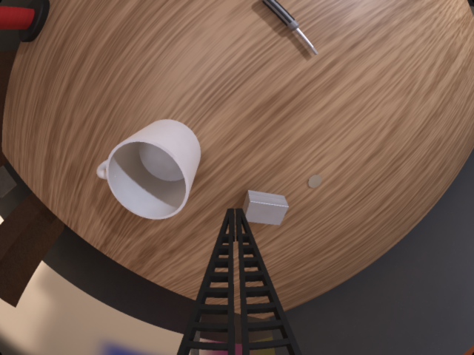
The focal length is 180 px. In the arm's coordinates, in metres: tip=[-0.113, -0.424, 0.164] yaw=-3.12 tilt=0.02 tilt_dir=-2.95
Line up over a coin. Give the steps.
Coin: at (315, 180)
Spot straight below the gripper: (232, 156)
Gap right in the picture ≈ 0.127 m
Gap up in the picture ≈ -0.043 m
Picture right, in the arm's axes = (cos(yaw), sin(yaw)) = (cos(-3.12), sin(-3.12)) = (-1.000, -0.022)
Picture up, in the arm's axes = (-sin(yaw), cos(yaw)) = (0.022, -1.000)
Move = gap right · picture right + gap up · picture up = 0.127 · (-1.000, -0.022) + (-0.043) · (0.022, -1.000) = (-0.128, 0.040) m
New position = tip + move = (-0.113, -0.424) + (-0.128, 0.040) = (-0.241, -0.384) m
Length of the move = √((-0.128)² + 0.040²) = 0.134 m
Lined up already (within 0.02 m)? 0.134 ≥ 0.02, so no
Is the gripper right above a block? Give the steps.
Block: at (264, 208)
Spot straight below the gripper: (232, 156)
Gap right in the picture ≈ 0.043 m
Gap up in the picture ≈ -0.068 m
Picture right, in the arm's axes = (cos(yaw), sin(yaw)) = (cos(-3.12), sin(-3.12)) = (-1.000, -0.022)
Picture up, in the arm's axes = (-sin(yaw), cos(yaw)) = (0.022, -1.000)
Move = gap right · picture right + gap up · picture up = 0.043 · (-1.000, -0.022) + (-0.068) · (0.022, -1.000) = (-0.044, 0.067) m
New position = tip + move = (-0.113, -0.424) + (-0.044, 0.067) = (-0.157, -0.357) m
Length of the move = √((-0.044)² + 0.067²) = 0.080 m
Lined up (within 0.02 m)? 0.080 ≥ 0.02, so no
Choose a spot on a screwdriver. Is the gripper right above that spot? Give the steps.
Screwdriver: at (287, 21)
Spot straight below the gripper: (232, 156)
Gap right in the picture ≈ 0.067 m
Gap up in the picture ≈ 0.176 m
Picture right, in the arm's axes = (cos(yaw), sin(yaw)) = (cos(-3.12), sin(-3.12)) = (-1.000, -0.022)
Picture up, in the arm's axes = (-sin(yaw), cos(yaw)) = (0.022, -1.000)
Move = gap right · picture right + gap up · picture up = 0.067 · (-1.000, -0.022) + 0.176 · (0.022, -1.000) = (-0.063, -0.177) m
New position = tip + move = (-0.113, -0.424) + (-0.063, -0.177) = (-0.176, -0.601) m
Length of the move = √((-0.063)² + (-0.177)²) = 0.188 m
Lined up (within 0.02 m)? 0.188 ≥ 0.02, so no
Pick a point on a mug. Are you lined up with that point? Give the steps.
Mug: at (153, 169)
Spot straight below the gripper: (232, 156)
Gap right in the picture ≈ -0.113 m
Gap up in the picture ≈ -0.014 m
Picture right, in the arm's axes = (cos(yaw), sin(yaw)) = (cos(-3.12), sin(-3.12)) = (-1.000, -0.022)
Picture up, in the arm's axes = (-sin(yaw), cos(yaw)) = (0.022, -1.000)
Move = gap right · picture right + gap up · picture up = -0.113 · (-1.000, -0.022) + (-0.014) · (0.022, -1.000) = (0.113, 0.016) m
New position = tip + move = (-0.113, -0.424) + (0.113, 0.016) = (0.000, -0.408) m
Length of the move = √(0.113² + 0.016²) = 0.114 m
Lined up (within 0.02 m)? 0.114 ≥ 0.02, so no
